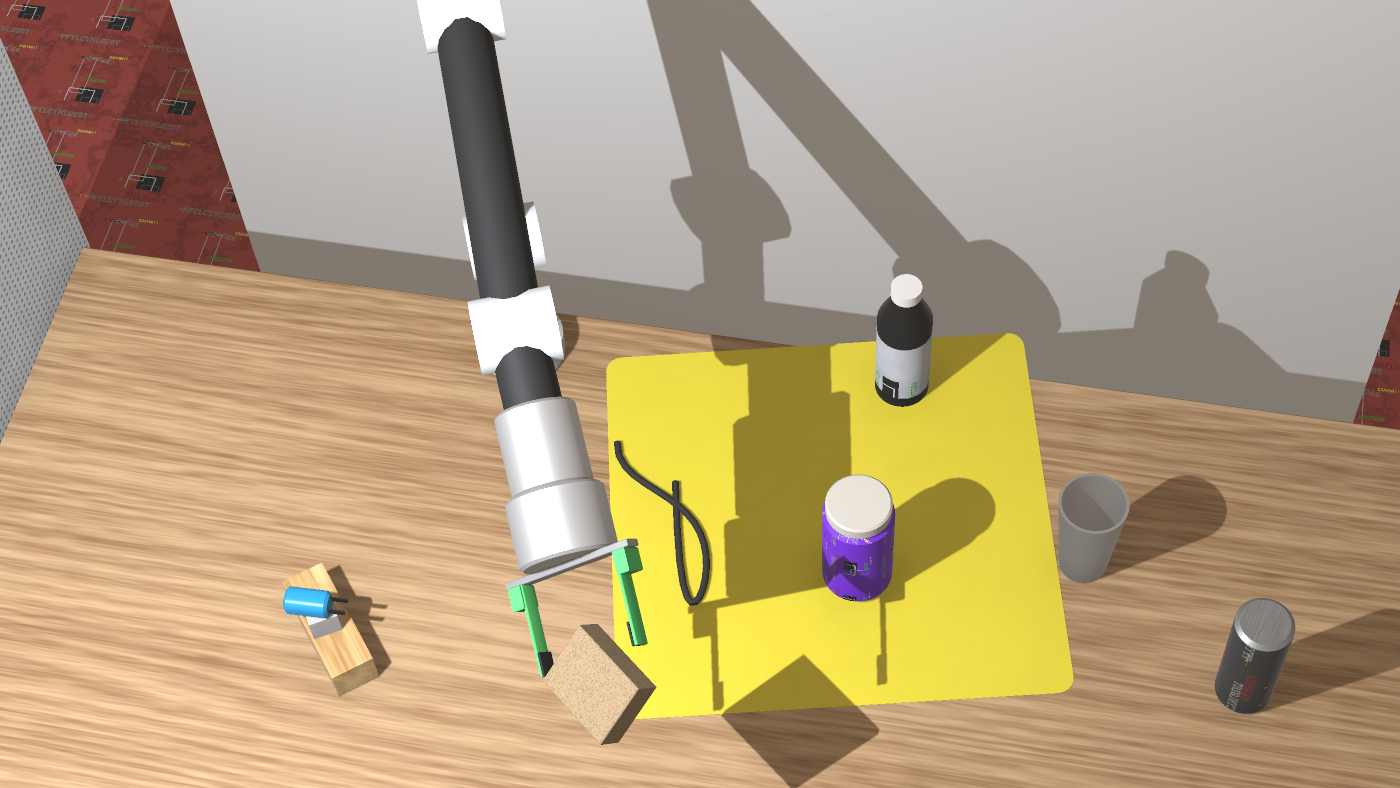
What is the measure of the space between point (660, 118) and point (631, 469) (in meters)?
0.552

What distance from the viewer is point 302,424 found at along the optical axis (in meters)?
2.394

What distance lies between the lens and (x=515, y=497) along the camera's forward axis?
1.939 m

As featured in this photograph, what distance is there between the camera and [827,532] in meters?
2.173

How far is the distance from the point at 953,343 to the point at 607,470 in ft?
1.245

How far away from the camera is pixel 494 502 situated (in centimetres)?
233.4

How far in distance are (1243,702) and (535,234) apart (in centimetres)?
78.8

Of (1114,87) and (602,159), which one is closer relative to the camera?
(1114,87)

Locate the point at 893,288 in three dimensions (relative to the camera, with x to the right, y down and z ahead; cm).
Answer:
(18.4, -10.1, 224.8)

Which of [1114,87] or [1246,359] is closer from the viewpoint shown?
[1114,87]

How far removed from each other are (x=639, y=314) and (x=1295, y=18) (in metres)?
1.002

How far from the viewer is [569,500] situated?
1924 mm

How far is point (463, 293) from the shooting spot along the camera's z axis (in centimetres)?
311.2

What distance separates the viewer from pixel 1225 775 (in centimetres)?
214.1

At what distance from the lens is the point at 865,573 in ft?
7.229

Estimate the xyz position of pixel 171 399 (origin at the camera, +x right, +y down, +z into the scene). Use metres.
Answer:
(-0.541, 0.006, 2.418)
